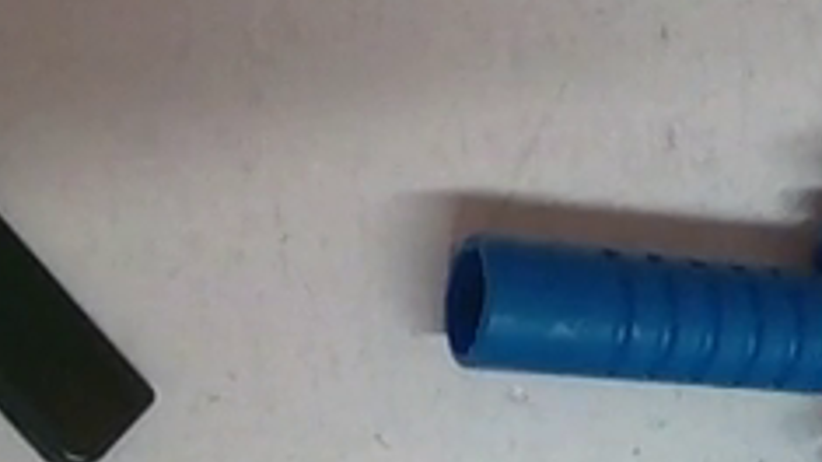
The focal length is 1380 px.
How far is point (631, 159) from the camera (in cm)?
27.9
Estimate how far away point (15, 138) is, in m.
0.24
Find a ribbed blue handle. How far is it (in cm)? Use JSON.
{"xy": [533, 306], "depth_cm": 24.7}
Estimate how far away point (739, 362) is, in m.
0.26
